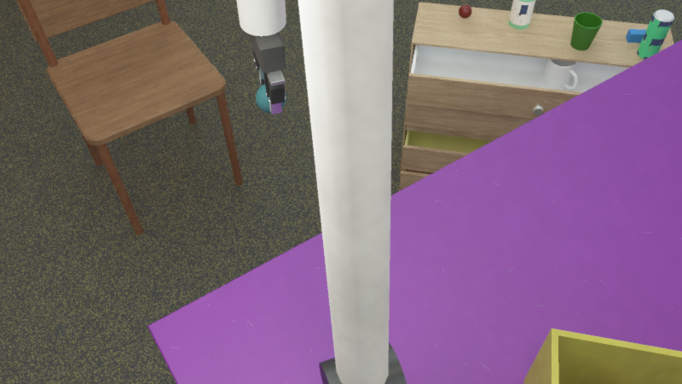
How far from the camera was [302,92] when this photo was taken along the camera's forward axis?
8.305 feet

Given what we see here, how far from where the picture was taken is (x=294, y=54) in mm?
2691

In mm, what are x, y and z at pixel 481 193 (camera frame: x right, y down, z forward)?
(272, 2, 1199)

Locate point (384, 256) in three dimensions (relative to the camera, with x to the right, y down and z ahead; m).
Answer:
(0.039, 0.059, 0.566)

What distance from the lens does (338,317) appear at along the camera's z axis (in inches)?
24.90

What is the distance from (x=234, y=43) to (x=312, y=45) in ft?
8.021

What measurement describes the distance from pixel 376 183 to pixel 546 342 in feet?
1.589

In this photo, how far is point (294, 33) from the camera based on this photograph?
9.137 ft

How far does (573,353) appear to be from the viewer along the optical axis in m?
0.850

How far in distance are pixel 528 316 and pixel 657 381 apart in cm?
22.0

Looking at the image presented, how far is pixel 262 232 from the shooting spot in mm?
2084

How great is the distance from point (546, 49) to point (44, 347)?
1695 mm

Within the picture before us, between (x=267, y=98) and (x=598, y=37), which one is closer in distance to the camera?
(x=267, y=98)

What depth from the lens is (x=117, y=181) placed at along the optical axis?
6.145 feet

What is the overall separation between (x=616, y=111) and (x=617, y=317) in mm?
514

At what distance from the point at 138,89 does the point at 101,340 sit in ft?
2.481

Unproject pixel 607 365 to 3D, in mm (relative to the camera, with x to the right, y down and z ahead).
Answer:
(369, 240, 855)

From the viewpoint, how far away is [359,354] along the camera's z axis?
66.3cm

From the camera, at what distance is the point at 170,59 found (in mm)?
1949
